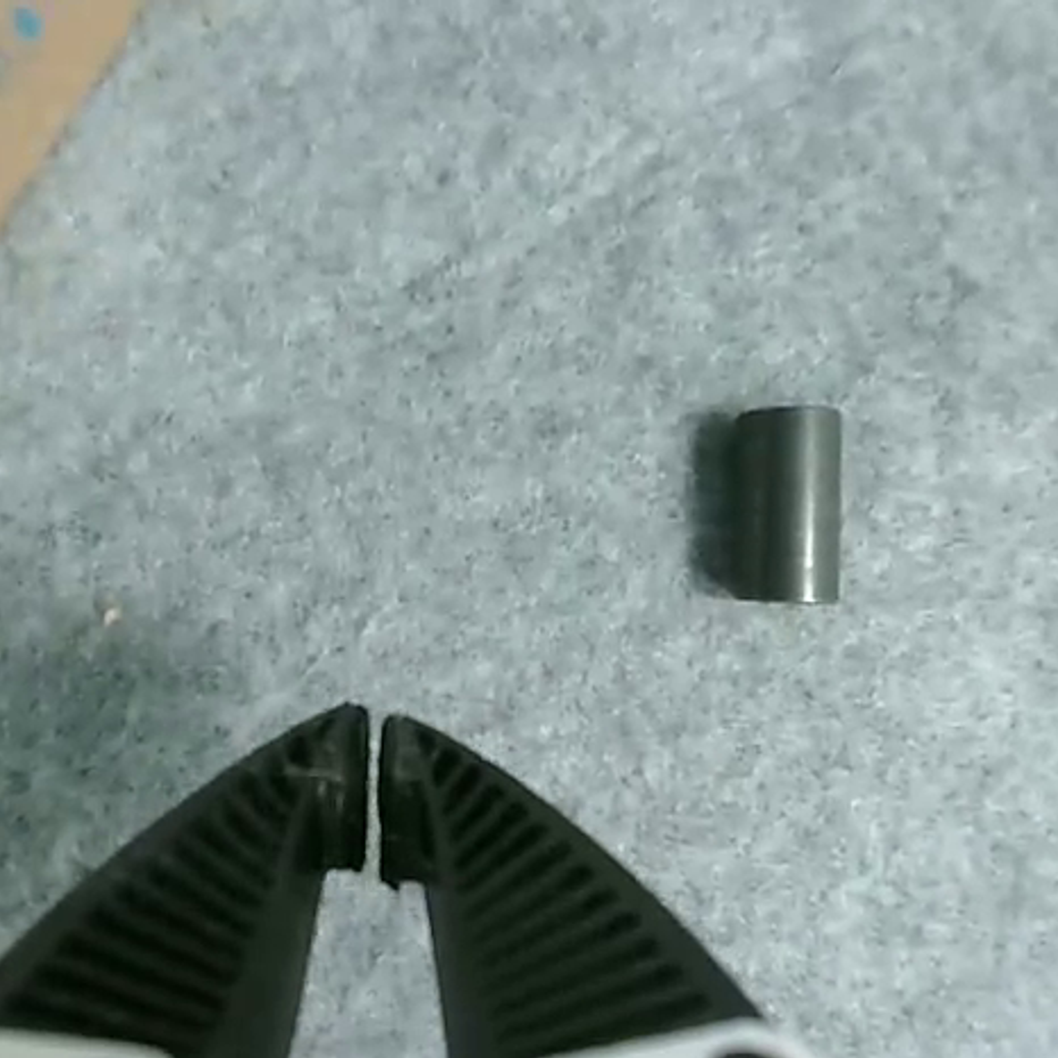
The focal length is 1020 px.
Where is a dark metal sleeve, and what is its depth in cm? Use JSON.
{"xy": [788, 448], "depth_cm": 17.6}
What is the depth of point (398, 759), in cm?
11.7
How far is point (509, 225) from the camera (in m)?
0.194
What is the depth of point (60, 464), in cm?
19.6
